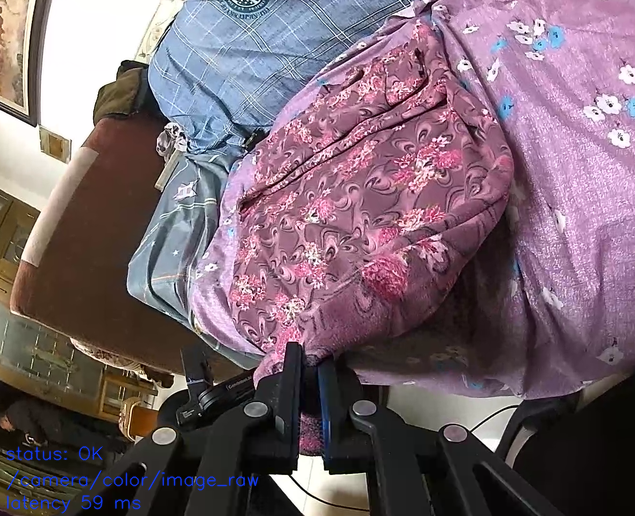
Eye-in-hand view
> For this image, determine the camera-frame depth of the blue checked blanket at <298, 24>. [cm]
49.4 cm
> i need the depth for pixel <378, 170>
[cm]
29.1 cm
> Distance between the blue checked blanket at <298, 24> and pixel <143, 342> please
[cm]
95.9 cm
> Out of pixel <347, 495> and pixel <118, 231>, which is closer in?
Pixel <347, 495>
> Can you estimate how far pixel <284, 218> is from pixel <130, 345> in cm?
71.4 cm
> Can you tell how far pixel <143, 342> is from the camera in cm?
78.4 cm
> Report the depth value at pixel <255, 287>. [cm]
40.9 cm
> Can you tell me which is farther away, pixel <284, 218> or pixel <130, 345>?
Pixel <130, 345>
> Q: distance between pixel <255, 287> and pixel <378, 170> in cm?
23.0 cm
